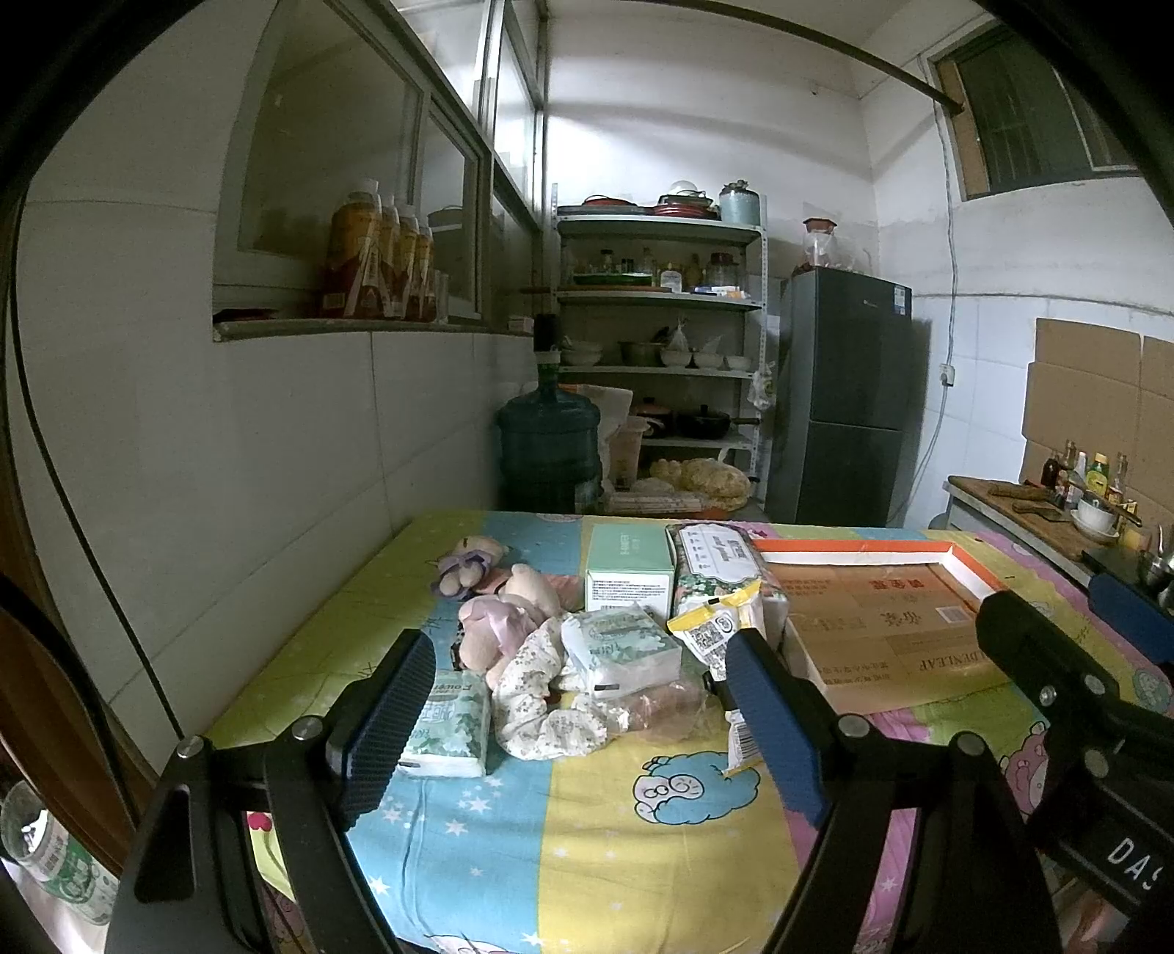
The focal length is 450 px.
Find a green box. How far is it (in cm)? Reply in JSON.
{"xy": [630, 569], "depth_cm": 32.6}
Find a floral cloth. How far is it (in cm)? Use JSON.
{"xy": [538, 687], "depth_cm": 26.9}
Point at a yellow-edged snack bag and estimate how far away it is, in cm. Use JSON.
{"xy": [716, 632], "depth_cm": 24.5}
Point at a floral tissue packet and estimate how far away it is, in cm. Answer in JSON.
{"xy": [716, 562], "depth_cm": 34.7}
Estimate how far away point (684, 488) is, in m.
1.432
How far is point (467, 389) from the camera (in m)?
0.875
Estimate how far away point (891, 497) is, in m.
2.002
